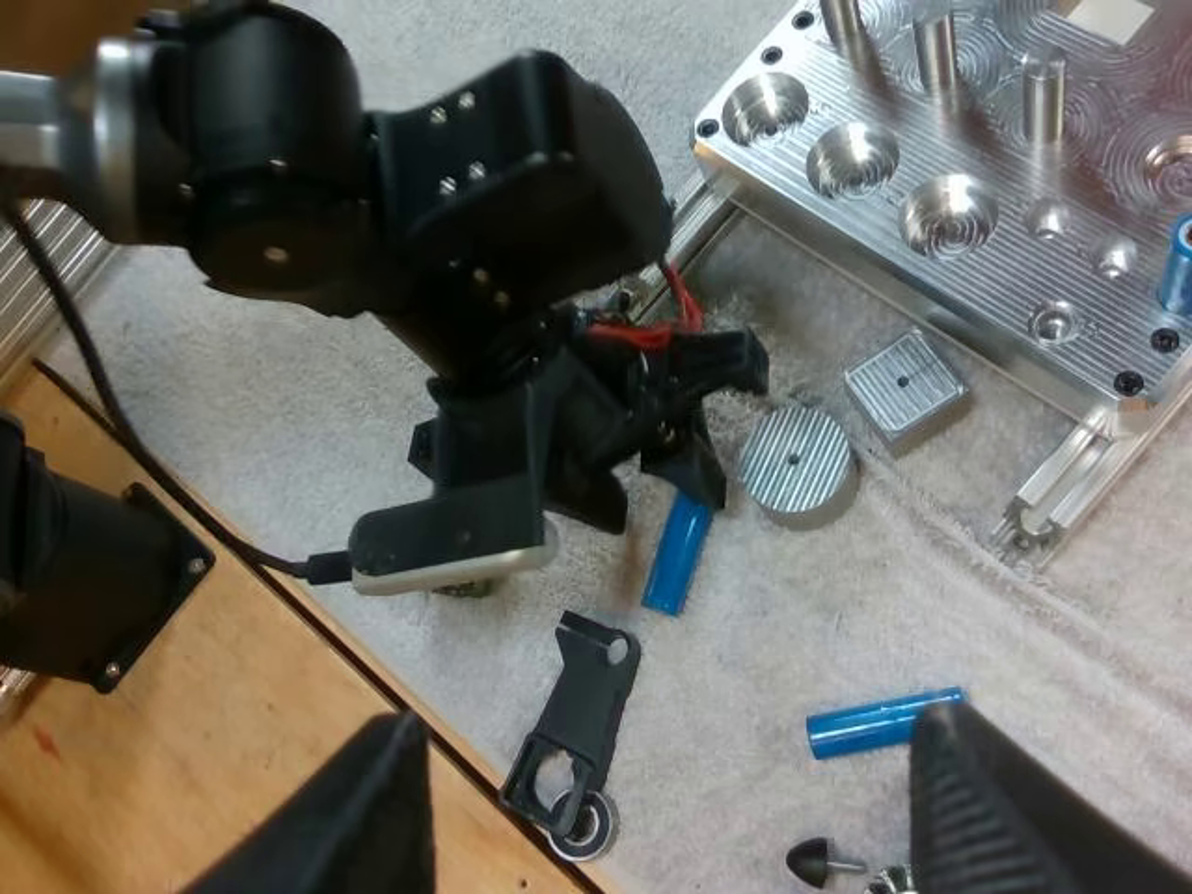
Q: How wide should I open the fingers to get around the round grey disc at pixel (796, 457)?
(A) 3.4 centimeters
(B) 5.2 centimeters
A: (B)
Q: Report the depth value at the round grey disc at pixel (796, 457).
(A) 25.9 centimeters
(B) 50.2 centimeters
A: (B)
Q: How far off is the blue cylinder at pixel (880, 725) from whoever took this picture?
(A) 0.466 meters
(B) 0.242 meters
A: (A)
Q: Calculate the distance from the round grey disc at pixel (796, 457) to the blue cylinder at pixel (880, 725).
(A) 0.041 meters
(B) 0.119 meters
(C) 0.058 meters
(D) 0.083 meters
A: (B)
